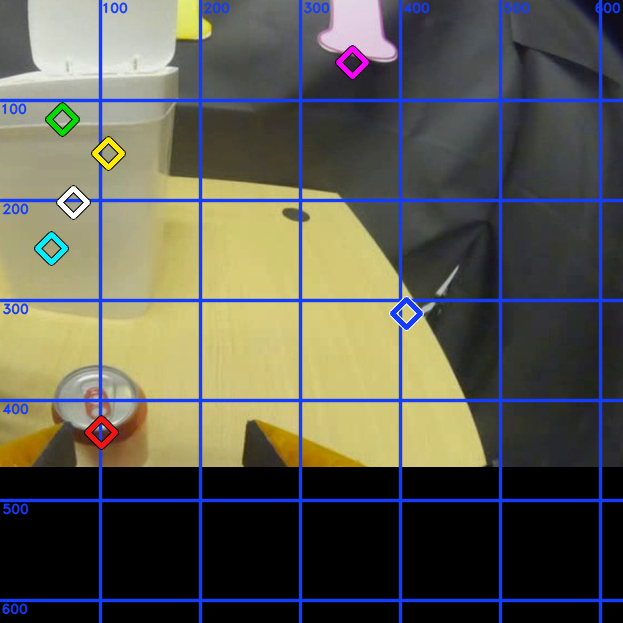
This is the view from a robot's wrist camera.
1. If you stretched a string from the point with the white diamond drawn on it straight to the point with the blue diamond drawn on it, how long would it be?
461 mm
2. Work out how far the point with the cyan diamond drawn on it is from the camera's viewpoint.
270 mm
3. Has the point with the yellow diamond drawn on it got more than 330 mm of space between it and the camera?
Nope
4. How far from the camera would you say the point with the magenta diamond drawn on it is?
643 mm
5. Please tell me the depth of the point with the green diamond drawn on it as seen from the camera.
207 mm
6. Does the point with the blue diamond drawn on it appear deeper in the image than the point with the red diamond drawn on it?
Yep
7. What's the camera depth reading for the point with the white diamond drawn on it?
252 mm
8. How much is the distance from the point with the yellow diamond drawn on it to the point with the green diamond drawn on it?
51 mm
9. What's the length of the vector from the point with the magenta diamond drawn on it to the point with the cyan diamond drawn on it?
660 mm
